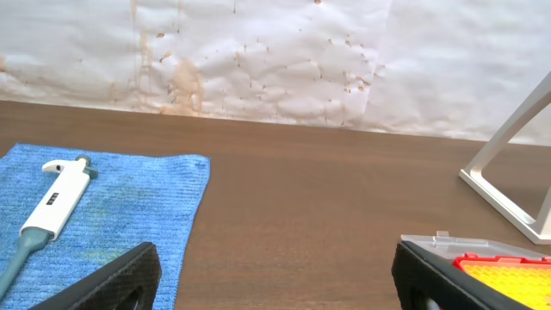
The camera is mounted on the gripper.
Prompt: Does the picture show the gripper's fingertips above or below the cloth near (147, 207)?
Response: In the picture, the gripper's fingertips are below the cloth near (147, 207).

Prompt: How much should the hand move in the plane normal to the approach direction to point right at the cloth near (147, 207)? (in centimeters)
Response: You'd move 16.7 cm to the left and 14.0 cm down.

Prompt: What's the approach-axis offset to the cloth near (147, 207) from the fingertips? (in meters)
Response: About 0.203 m along the axis.

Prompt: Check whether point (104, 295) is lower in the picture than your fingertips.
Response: Yes.

